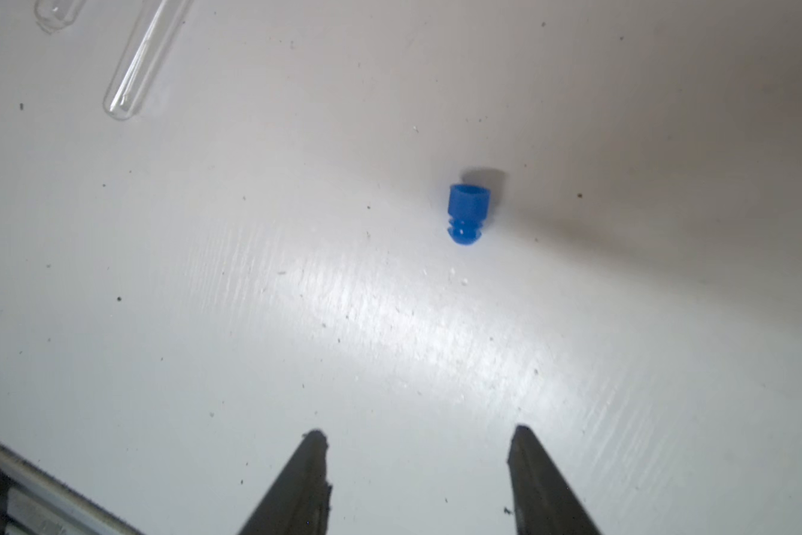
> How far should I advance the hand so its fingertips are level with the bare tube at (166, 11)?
Approx. 14.5 centimeters.
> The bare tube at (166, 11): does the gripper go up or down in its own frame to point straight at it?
In gripper coordinates, pointing straight at the bare tube at (166, 11) requires the gripper to move up.
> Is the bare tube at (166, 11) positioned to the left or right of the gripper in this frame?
Left, no doubt.
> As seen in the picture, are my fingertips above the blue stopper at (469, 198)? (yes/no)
No.
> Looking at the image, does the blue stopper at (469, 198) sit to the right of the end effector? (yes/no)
Yes.
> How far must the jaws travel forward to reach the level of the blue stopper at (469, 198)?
8.1 centimeters from the fingertips.
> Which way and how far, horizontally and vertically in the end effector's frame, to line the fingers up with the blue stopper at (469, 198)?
Shift 2.2 centimeters to the right and 2.7 centimeters up.
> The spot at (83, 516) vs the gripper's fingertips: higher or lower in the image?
The spot at (83, 516) is lower in the image.
